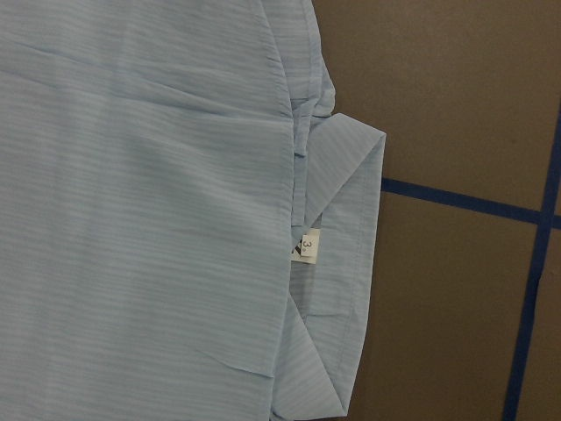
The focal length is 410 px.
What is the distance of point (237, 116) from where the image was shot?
0.300m

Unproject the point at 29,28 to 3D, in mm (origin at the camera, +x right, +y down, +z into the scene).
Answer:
(-191, -137, 305)

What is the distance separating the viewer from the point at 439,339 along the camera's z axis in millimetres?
288

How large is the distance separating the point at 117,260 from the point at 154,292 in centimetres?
3.5

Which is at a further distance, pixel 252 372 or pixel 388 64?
pixel 388 64

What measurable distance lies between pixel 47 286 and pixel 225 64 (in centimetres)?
20.6

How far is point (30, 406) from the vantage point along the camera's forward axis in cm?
28.0

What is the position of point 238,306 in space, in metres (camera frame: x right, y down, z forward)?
(-0.030, 0.069, 0.287)

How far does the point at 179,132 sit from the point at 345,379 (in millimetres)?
213

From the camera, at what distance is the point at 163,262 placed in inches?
11.37

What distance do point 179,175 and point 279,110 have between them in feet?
0.286

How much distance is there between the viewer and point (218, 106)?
300mm

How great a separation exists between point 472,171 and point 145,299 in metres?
0.254

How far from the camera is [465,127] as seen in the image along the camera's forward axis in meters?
0.300

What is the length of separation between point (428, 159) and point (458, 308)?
4.30 inches

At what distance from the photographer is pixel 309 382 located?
280mm

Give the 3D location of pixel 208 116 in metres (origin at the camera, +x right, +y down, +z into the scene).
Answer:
(-0.054, -0.069, 0.300)

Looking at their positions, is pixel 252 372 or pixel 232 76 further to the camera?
pixel 232 76

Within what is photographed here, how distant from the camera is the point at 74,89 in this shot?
0.301 metres

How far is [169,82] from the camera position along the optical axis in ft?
0.991
